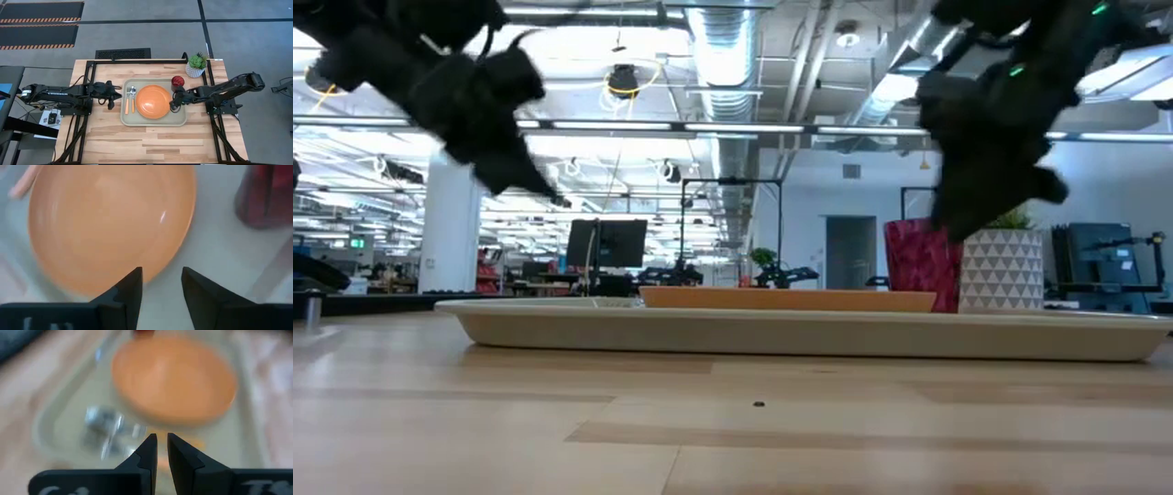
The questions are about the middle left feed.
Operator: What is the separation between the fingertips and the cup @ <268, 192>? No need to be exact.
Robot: Looks like 110 mm.
